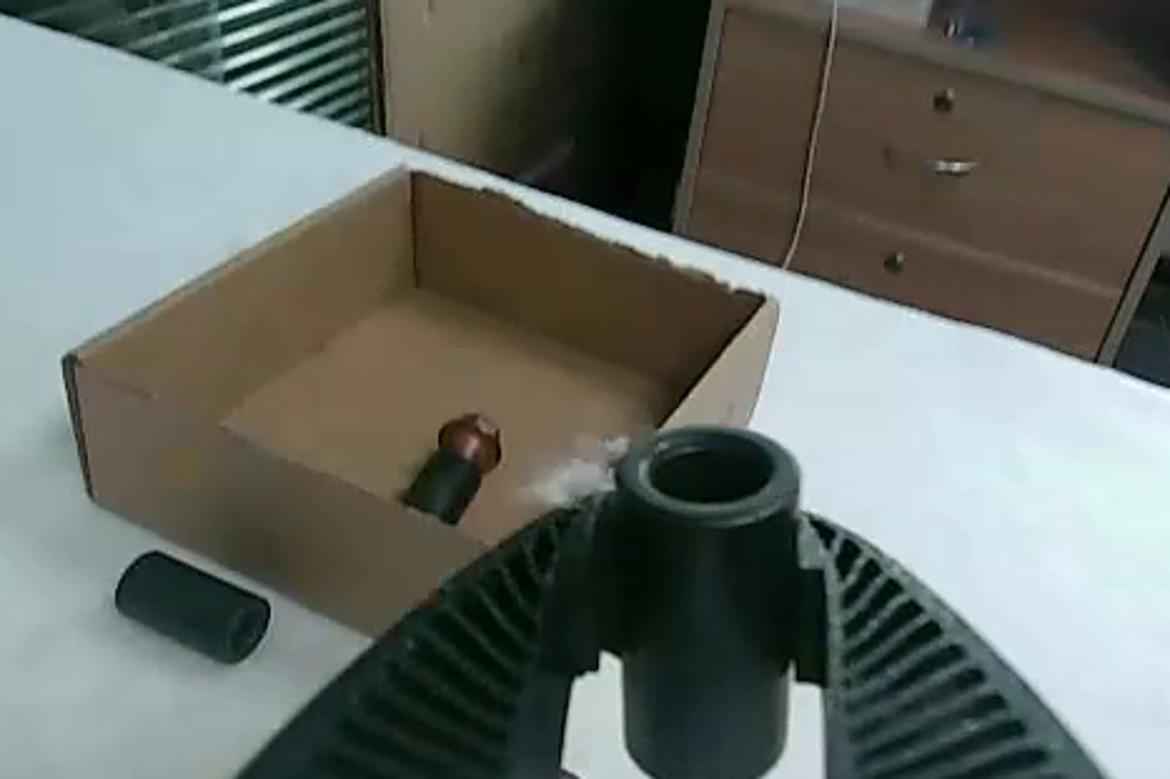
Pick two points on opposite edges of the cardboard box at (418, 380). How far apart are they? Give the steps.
Actual span ≈ 18.0 cm
Endpoints: (157, 529), (640, 254)
Apparent span = √((640 - 157)² + (529 - 254)²) = 556 px
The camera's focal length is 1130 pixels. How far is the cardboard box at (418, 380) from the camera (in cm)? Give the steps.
Distance from the camera = focal length · actual span / apparent span = 1130 · 18.0 / 556 = 36.6 cm
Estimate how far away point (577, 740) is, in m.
0.292
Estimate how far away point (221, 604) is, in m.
0.291
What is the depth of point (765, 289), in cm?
50.8
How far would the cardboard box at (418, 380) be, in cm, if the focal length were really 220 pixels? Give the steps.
Distance from the camera = focal length · actual span / apparent span = 220 · 18.0 / 556 = 7.1 cm
